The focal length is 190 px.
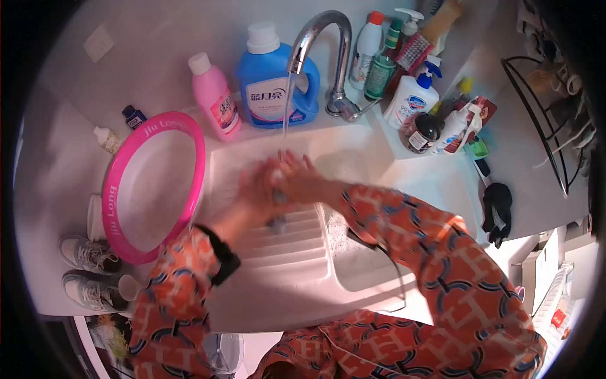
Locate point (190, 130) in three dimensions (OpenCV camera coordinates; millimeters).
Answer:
(-249, -135, 340)

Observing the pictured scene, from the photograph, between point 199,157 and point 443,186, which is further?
point 443,186

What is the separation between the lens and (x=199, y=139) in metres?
0.330

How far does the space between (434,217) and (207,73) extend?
44.2 cm

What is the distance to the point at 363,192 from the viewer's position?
28.5cm

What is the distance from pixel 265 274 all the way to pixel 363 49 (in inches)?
21.68

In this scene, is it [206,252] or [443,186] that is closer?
[206,252]

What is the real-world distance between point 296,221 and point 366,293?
212 mm

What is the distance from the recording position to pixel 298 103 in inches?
16.35

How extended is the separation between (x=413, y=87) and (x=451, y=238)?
0.313m

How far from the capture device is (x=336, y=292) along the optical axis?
35.7cm

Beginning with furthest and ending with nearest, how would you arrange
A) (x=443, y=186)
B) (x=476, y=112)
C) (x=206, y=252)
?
(x=443, y=186), (x=476, y=112), (x=206, y=252)

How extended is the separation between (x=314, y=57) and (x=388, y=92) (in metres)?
0.211

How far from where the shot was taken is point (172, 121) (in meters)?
0.354

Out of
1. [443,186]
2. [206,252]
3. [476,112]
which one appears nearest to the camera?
[206,252]

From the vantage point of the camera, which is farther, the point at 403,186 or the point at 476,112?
the point at 403,186

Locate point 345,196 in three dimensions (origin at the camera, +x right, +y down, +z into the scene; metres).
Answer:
(0.059, 0.004, 0.300)

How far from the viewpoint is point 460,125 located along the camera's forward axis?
29.5 centimetres

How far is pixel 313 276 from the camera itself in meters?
0.367

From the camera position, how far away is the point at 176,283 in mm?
172

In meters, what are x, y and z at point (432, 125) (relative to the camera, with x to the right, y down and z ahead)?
(0.258, -0.140, 0.320)

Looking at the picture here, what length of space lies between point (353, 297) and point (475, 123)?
49.3cm

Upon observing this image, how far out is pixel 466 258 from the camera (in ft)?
0.477
